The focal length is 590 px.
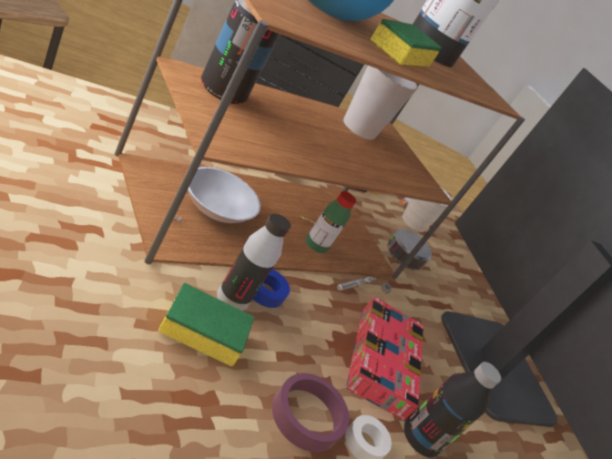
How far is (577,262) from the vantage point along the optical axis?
87.8 cm

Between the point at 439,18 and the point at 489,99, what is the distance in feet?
0.453

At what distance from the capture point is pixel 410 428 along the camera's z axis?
2.562 feet

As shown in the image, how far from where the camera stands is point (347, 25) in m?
0.770

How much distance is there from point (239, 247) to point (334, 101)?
83.64 inches

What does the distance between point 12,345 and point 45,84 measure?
529mm

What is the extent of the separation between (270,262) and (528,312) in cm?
45.3

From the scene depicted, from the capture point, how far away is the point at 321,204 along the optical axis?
1.125 meters

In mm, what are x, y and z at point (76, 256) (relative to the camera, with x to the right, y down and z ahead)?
(-284, 33, 746)

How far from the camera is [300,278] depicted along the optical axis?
93.1 cm

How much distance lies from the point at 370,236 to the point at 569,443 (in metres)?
0.492

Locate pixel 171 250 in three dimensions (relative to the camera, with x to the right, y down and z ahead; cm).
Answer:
(-18.6, 3.0, 82.8)

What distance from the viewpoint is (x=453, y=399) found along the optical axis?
72.7 cm

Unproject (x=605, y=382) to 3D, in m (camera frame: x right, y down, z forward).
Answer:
(0.427, 0.218, 0.822)

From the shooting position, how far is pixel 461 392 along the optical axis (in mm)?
724

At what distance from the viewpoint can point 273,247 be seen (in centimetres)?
74.9

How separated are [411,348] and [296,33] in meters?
0.483

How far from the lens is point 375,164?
0.935m
